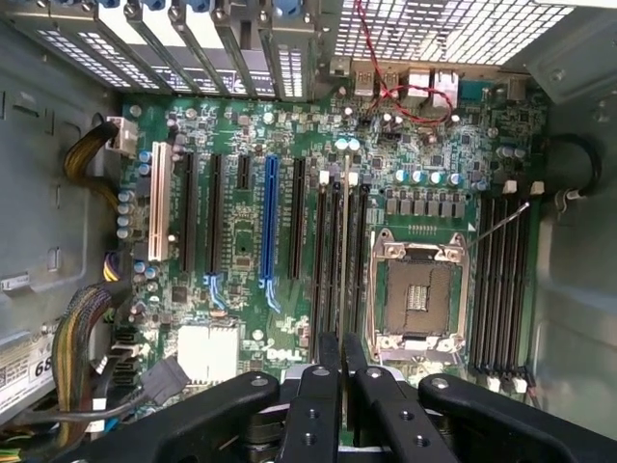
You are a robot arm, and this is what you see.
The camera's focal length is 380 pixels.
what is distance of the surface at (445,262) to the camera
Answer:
About 0.288 meters.
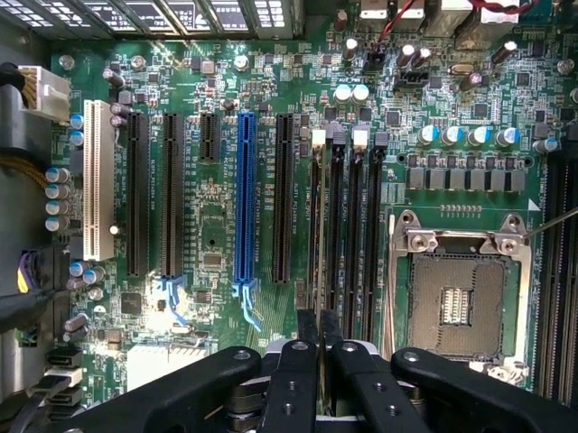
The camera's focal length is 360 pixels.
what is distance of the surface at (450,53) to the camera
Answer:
About 0.186 meters.
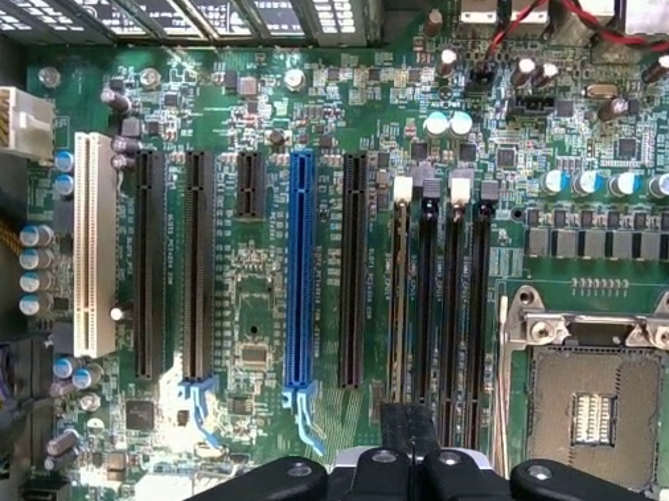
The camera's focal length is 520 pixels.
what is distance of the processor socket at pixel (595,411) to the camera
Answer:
About 0.194 meters.
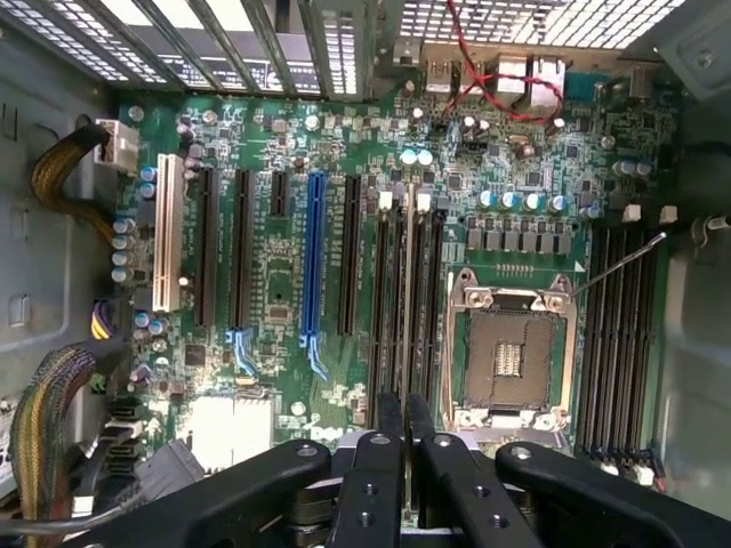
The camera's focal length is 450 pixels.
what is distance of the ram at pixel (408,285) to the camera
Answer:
About 0.255 meters.
